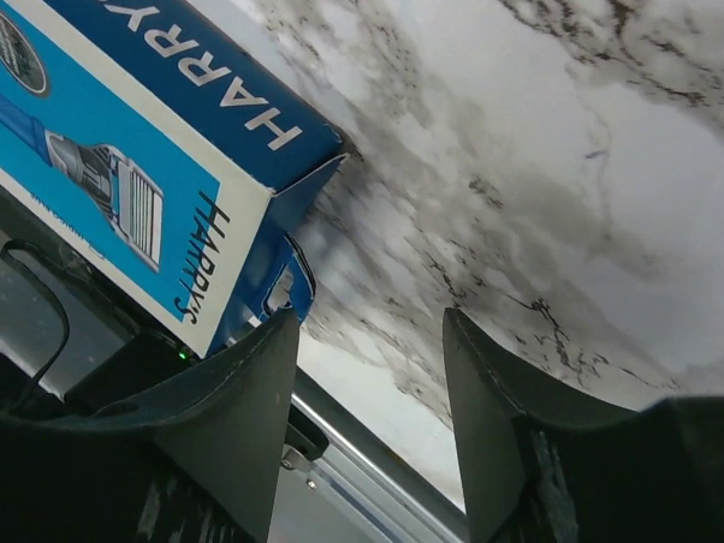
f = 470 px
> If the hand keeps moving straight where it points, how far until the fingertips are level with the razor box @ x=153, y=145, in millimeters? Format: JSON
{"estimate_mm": 30}
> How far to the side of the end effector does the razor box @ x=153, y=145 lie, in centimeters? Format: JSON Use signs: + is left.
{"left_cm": 6.1}
